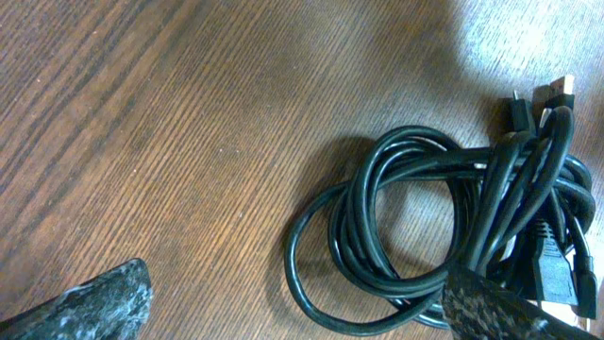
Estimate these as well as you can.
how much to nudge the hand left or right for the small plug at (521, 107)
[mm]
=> 129 millimetres to the right, approximately.
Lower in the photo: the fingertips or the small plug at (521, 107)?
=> In the photo, the fingertips appear lower than the small plug at (521, 107).
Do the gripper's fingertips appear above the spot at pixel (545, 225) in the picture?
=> No.
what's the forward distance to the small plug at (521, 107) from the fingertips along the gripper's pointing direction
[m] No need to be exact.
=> Approximately 0.11 metres.
